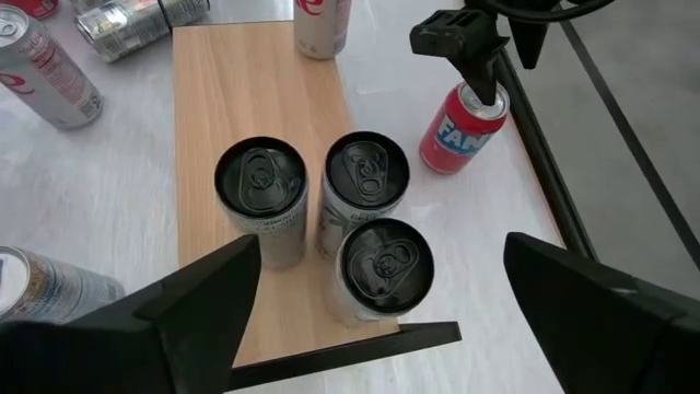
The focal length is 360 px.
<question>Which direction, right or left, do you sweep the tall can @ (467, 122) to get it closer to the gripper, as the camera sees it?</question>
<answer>Left.</answer>
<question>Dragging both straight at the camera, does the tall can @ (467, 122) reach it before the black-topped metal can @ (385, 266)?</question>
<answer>No.</answer>
